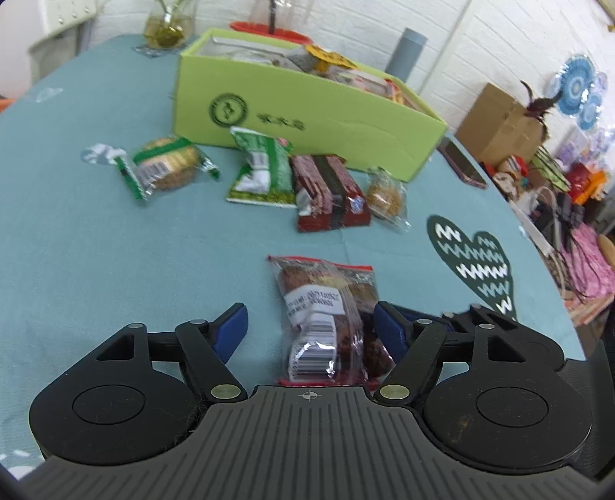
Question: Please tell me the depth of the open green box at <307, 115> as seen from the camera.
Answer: 9.9 inches or so.

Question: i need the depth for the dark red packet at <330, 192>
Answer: Roughly 9.1 inches.

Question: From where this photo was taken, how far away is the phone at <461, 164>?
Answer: It's roughly 18.0 inches from the lens.

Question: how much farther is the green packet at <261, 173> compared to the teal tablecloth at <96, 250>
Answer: The gap is 2.6 inches.

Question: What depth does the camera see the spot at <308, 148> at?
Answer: I'd estimate 11.0 inches.

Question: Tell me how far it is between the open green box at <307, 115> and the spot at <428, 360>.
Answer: That's roughly 9.4 inches.

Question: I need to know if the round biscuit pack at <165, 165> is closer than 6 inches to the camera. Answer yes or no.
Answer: No.

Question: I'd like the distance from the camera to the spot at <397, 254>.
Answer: 9.8 inches or so.

